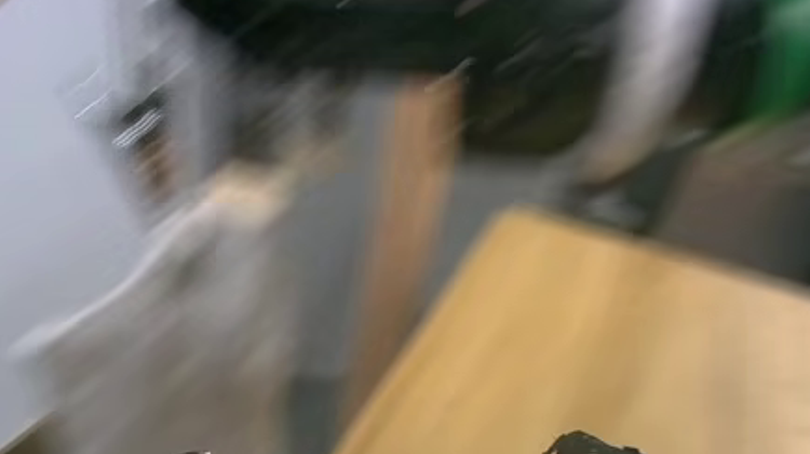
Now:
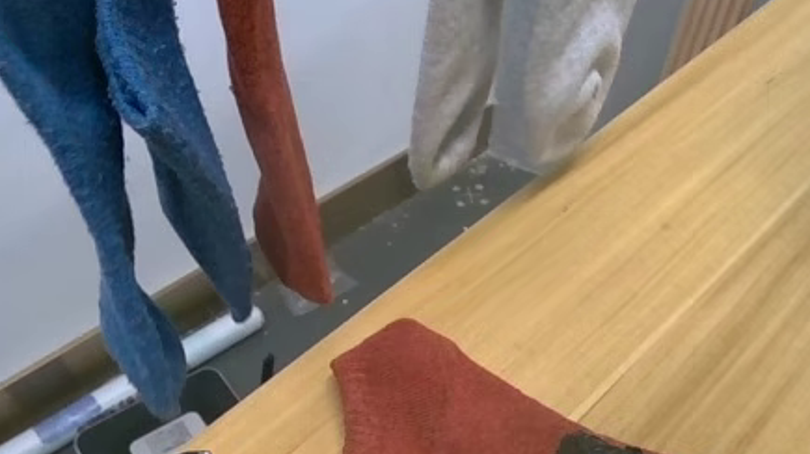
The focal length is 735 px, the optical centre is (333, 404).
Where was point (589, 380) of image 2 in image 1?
out of view
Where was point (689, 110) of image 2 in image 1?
[407, 419]
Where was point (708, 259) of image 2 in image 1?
out of view
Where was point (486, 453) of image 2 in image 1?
out of view
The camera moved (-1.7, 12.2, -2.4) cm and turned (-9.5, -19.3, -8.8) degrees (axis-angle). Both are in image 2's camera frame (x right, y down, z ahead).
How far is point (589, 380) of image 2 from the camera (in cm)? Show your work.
In image 1: out of view, so can't triangulate
Depth by eye ≈ 29.8 cm
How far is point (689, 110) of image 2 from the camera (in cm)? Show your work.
In image 1: (407, 419)
Lens distortion: small
Without the rotation = (407, 419) rotated by (9.5, 19.3, 8.8) degrees = (684, 324)
Shift in y = 324 − 110 = 214 px
Pixels from centre = 324 − 404 = -80 px
Depth = (focal length × move down − pixels from centre × move ahead) / shift = (735 × 12.2 − (-80) × (-2.4)) / 214 = (8967 − 192) / 214 = 8775 / 214 = 41.0 cm
